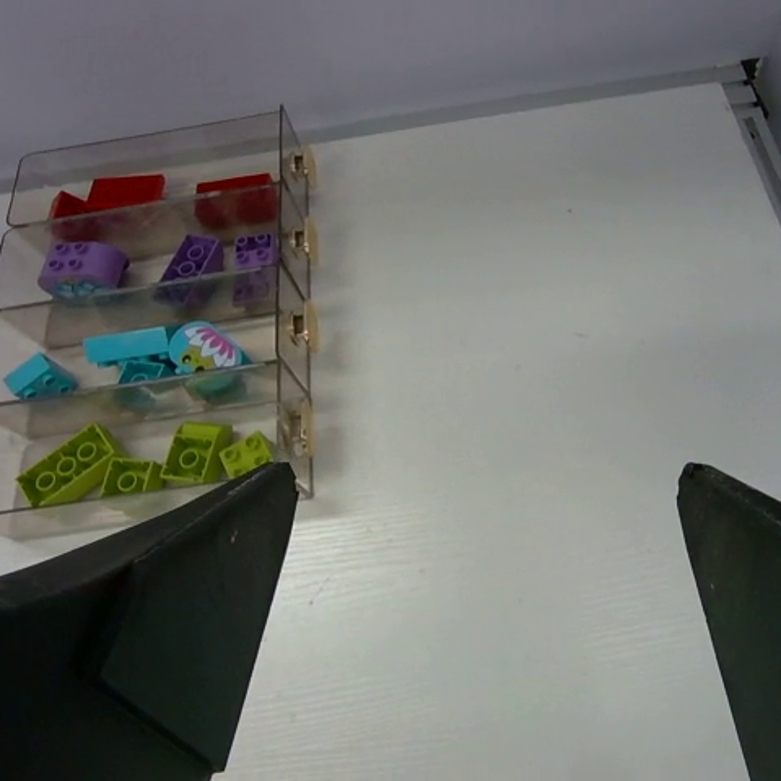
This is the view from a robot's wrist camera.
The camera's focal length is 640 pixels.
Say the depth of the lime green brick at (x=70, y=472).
Approx. 0.442 metres.
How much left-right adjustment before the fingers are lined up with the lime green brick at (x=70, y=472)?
0.288 metres to the left.
